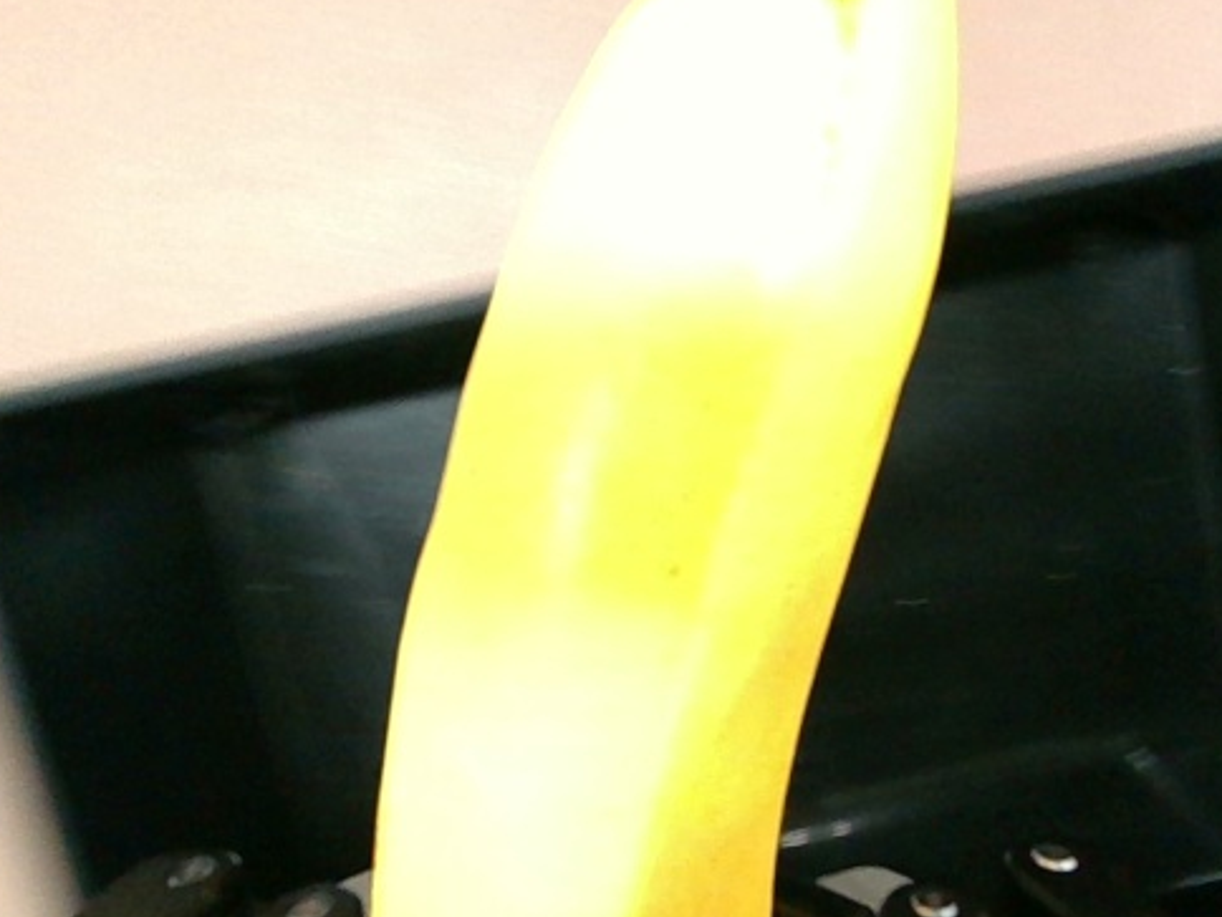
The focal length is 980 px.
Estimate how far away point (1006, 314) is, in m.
0.297
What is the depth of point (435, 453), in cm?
30.0
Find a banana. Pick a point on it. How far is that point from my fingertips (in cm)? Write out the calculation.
Where the fingertips would meet: pixel (635, 813), depth ≈ 16.4 cm
Banana: pixel (715, 291), depth ≈ 7.4 cm
Ahead = object depth - fingertip depth = 7.4 - 16.4 = -9.0 cm
Right of the fingertips ≈ 1.2 cm
Down from the fingertips ≈ -7.4 cm
Straight-line distance = sqrt(ahead^2 + right^2 + down^2) = sqrt((-9.0)^2 + 1.2^2 + (-7.4)^2) = 11.7 cm
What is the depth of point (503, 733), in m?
0.078
